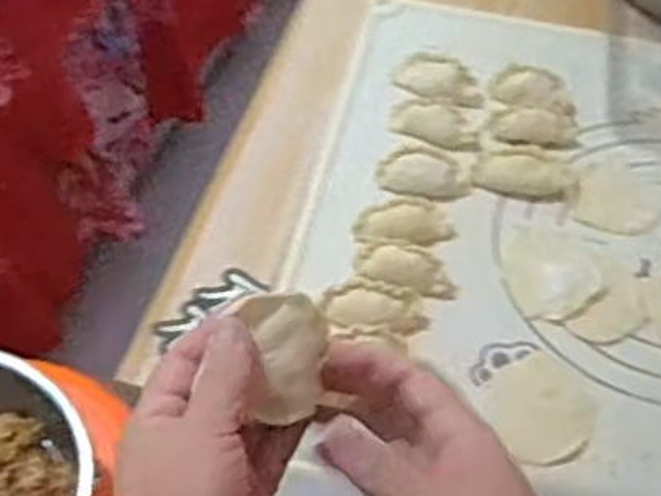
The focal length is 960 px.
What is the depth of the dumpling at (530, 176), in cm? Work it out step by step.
Endpoints: (472, 169), (575, 182)
True span ≈ 6.7 cm
Apparent span = √((575 - 472)² + (182 - 169)²) = 104 px
Distance = focal length × true span / apparent span = 960 × 6.7 / 104 = 61.8 cm
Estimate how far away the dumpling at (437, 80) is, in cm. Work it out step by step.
Endpoints: (392, 79), (480, 91)
True span ≈ 6.1 cm
Apparent span = √((480 - 392)² + (91 - 79)²) = 89 px
Distance = focal length × true span / apparent span = 960 × 6.1 / 89 = 65.8 cm
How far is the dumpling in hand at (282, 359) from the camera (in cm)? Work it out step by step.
Endpoints: (277, 293), (277, 426)
True span ≈ 5.7 cm
Apparent span = 426 - 293 = 133 px
Distance = focal length × true span / apparent span = 960 × 5.7 / 133 = 41.1 cm
